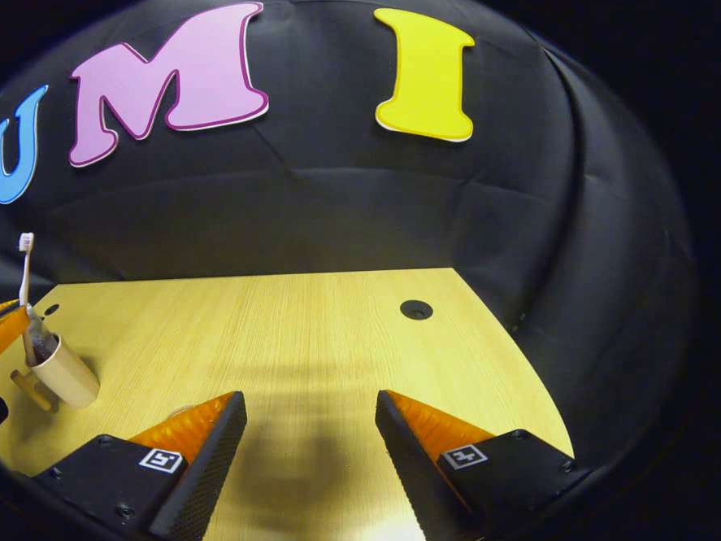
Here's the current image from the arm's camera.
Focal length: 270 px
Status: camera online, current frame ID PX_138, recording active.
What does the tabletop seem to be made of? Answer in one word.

Wood

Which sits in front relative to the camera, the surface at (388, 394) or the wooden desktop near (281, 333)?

The surface at (388, 394) is the nearer one.

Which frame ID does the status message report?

The frame ID is PX_138.

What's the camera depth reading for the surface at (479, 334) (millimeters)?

376 millimeters or so.

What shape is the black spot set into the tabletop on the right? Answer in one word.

Round

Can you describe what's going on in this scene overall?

A gripper with two black and orange fingers is held over a mostly empty light-coloured table. A cup holding a toothbrush stands on the left, and large colourful letters hang on a dark backdrop behind.

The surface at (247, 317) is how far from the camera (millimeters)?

The depth is 383 millimeters.

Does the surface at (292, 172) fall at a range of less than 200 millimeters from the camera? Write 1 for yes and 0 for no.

0

